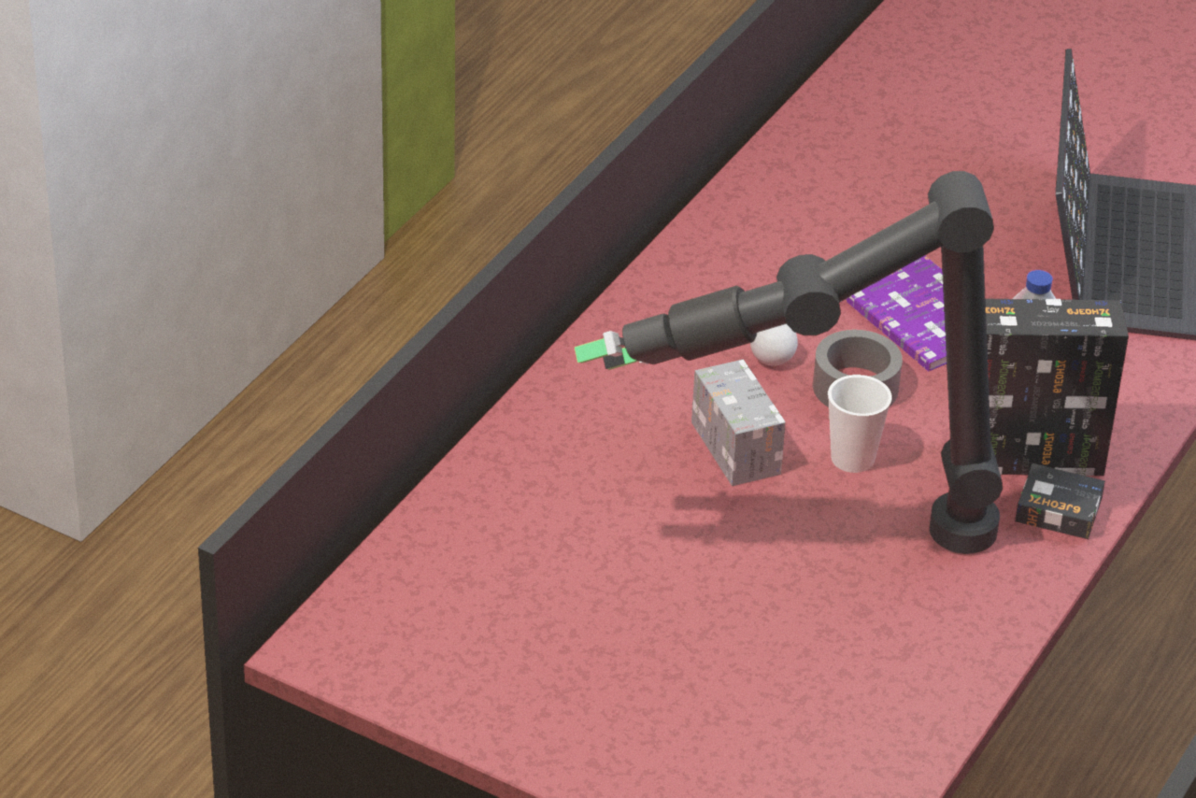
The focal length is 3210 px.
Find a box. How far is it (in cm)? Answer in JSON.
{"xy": [1060, 501], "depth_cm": 365.0}
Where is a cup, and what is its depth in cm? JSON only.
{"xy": [857, 420], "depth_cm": 365.8}
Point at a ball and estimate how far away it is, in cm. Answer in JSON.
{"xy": [775, 346], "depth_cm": 382.8}
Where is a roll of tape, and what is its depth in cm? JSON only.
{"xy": [856, 355], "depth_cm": 385.6}
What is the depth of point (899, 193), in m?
4.145
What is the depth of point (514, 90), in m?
5.858
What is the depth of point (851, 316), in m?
3.946
